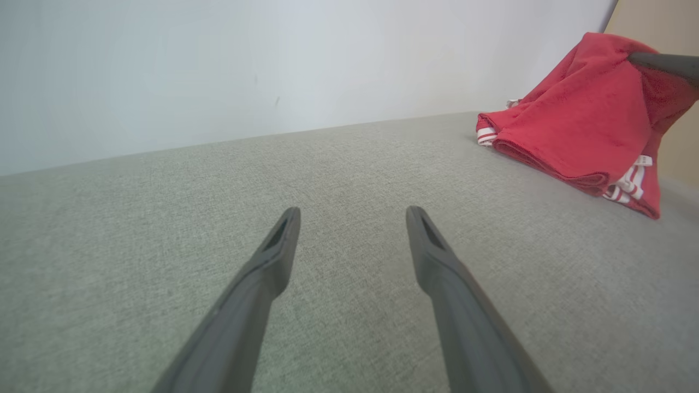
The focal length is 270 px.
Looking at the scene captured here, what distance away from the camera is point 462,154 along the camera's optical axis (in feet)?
1.009

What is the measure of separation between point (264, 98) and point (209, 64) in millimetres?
95

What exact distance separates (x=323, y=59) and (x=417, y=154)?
30.3cm

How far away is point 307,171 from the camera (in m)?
0.235

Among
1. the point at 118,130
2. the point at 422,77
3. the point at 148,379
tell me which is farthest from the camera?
the point at 422,77

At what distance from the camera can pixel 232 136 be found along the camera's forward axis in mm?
455

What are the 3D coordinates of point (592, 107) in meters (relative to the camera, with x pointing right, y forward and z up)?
(0.275, 0.289, 0.116)

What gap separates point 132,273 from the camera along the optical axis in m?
0.130

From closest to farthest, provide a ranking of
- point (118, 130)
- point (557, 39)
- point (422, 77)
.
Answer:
1. point (118, 130)
2. point (422, 77)
3. point (557, 39)

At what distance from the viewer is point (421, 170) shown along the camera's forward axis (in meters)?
0.259

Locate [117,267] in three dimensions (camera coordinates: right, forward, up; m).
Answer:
(-0.121, 0.131, -0.031)

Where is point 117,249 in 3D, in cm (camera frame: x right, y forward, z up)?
(-12.9, 14.1, -2.3)

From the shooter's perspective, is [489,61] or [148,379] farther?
[489,61]

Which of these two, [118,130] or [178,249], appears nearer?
[178,249]

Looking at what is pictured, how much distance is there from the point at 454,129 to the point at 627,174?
0.703 ft

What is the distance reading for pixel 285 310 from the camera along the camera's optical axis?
0.408ft

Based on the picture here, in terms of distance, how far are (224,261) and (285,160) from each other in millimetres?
132

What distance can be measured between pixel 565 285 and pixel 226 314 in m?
0.190

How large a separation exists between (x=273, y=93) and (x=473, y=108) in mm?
604

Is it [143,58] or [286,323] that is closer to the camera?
[286,323]

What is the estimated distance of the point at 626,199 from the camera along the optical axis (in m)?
0.254

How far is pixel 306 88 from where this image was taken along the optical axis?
19.09 inches

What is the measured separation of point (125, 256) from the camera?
13.7 cm
